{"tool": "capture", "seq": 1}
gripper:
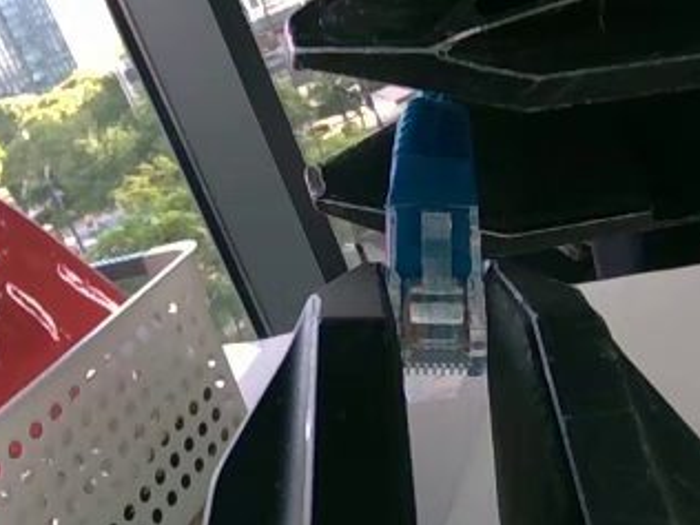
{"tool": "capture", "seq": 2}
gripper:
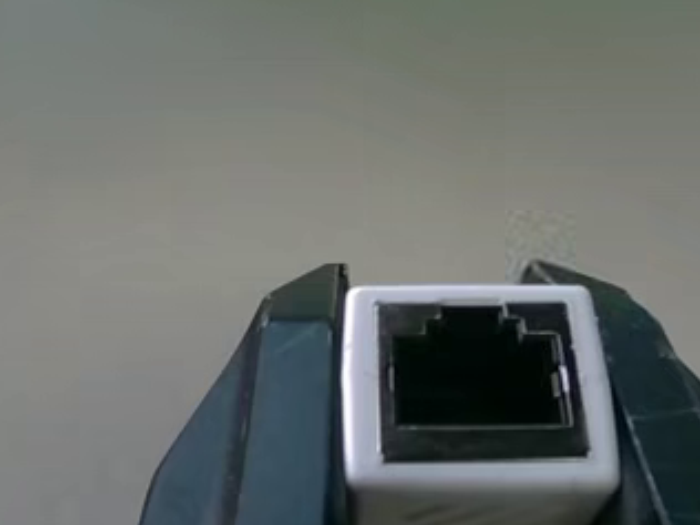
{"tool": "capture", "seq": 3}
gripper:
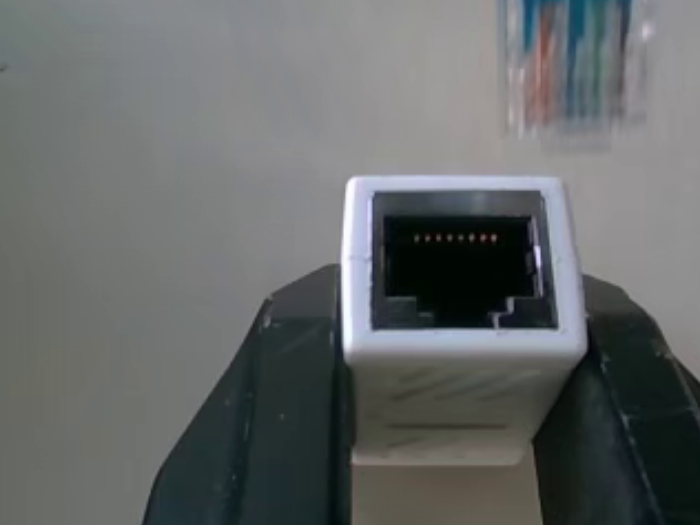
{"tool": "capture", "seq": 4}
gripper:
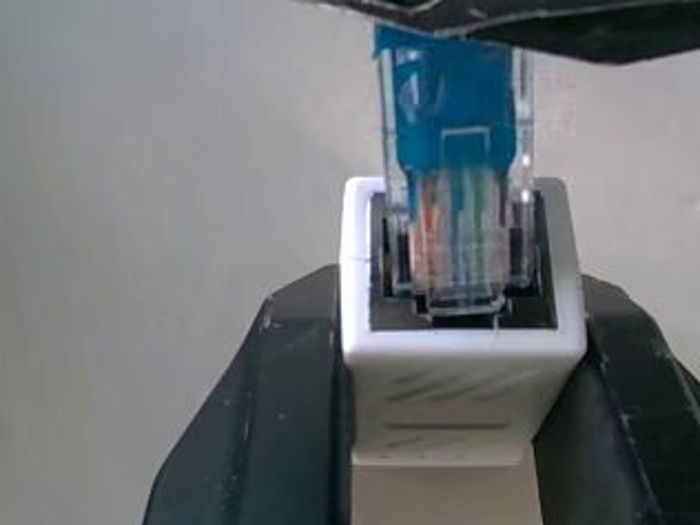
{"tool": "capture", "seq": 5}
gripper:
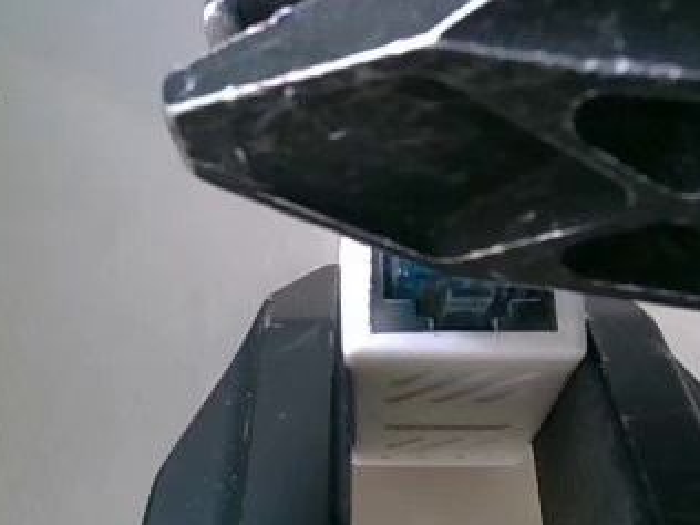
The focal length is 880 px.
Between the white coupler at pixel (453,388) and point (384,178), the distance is 2.8 centimeters.
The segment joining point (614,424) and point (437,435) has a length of 2.4 centimeters.
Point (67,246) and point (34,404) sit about 1.9 centimeters from each other.
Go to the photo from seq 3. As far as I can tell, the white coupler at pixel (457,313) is 8.1 centimeters from the camera.
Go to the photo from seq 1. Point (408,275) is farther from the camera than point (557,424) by 3.2 centimeters.
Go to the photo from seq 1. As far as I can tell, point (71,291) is 45.4 centimeters from the camera.
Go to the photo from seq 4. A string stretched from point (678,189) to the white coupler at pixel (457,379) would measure 5.6 centimeters.
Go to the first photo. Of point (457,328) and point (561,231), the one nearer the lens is point (457,328).
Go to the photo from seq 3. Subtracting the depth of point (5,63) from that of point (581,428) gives -3.5 centimeters.
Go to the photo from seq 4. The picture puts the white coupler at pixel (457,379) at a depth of 7.8 centimeters.
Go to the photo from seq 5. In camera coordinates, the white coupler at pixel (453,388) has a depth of 8.1 centimeters.
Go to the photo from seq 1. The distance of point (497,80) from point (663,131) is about 4.6 centimeters.
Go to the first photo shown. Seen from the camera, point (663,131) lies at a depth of 12.7 centimeters.
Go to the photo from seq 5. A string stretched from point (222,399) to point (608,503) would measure 3.2 centimeters.
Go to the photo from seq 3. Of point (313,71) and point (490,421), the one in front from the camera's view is point (490,421).
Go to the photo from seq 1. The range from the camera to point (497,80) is 9.2 centimeters.
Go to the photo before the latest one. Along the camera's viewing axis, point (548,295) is 7.8 centimeters out.
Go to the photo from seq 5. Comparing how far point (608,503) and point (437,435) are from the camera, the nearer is point (608,503).
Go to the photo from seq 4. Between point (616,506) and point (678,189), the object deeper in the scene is point (678,189).
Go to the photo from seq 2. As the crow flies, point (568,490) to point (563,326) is 1.4 centimeters.
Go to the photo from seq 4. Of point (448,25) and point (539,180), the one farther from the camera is point (539,180).
